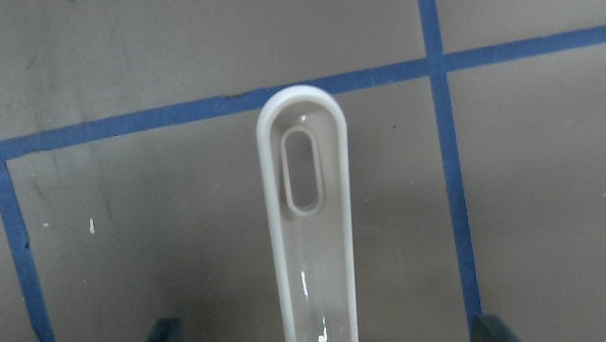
Prompt: In the wrist camera image, what side-to-side and up-down translation aligns the tool tip with the dustpan handle @ (306, 226) in cm?
Response: 0.7 cm left, 2.3 cm up.

